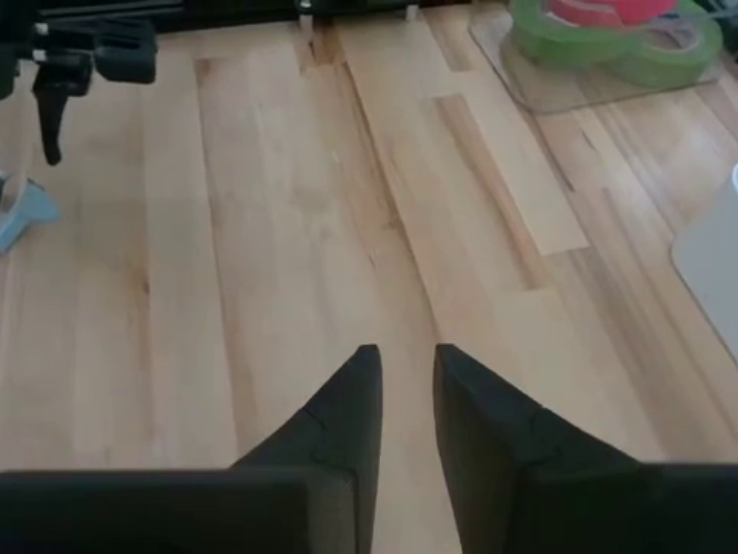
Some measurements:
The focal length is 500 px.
<question>What's the range from the camera to point 242,126? Round it.</question>
<answer>about 42 centimetres</answer>
<question>Work out which of point 22,51 and point 435,77 is closer to the camera.</question>
<answer>point 22,51</answer>
<question>Point 266,365 is how far from the camera? Round it.</question>
<answer>about 32 centimetres</answer>
<question>Work out how far point 486,291 is from the camera's viewpoint. Round it.</question>
<answer>about 35 centimetres</answer>
